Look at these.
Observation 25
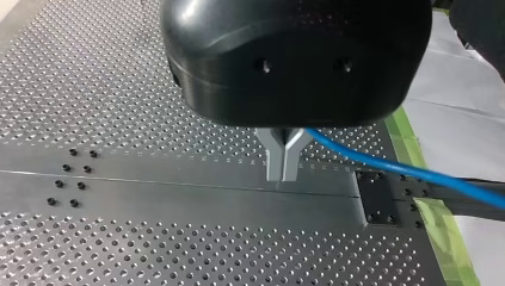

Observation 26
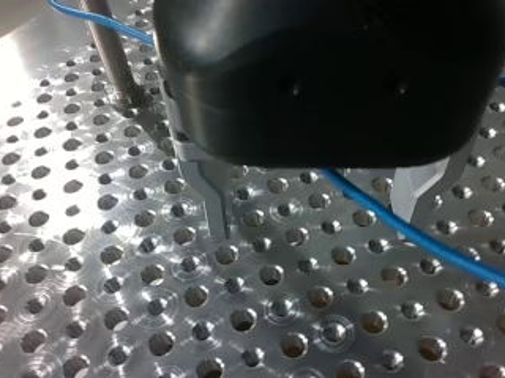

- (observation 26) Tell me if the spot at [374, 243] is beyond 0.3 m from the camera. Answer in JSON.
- {"answer": false}
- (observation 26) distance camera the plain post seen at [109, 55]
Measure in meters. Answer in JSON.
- {"answer_m": 0.233}
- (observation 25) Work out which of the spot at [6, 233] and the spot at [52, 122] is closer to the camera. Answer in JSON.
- {"answer": "spot at [6, 233]"}
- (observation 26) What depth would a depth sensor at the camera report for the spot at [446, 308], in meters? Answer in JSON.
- {"answer_m": 0.164}
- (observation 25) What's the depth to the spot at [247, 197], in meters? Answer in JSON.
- {"answer_m": 0.543}
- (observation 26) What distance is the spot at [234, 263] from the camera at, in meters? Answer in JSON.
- {"answer_m": 0.183}
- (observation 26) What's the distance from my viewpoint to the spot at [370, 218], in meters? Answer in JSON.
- {"answer_m": 0.190}
